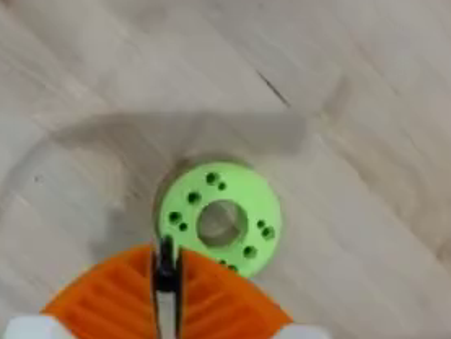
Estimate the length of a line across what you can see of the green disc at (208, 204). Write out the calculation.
Physical span ≈ 8.7 cm
Edges: (170, 188), (279, 236)
Apparent span = √((279 - 170)² + (236 - 188)²) = 119 px
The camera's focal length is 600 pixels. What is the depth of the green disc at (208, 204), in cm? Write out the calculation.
Depth = focal length × physical span / apparent span = 600 × 8.7 / 119 = 43.9 cm
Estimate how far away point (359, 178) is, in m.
0.453
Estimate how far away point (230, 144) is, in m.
0.439
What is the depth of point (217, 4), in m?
0.422
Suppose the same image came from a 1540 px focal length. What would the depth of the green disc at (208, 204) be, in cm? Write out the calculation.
Depth = focal length × physical span / apparent span = 1540 × 8.7 / 119 = 112.6 cm
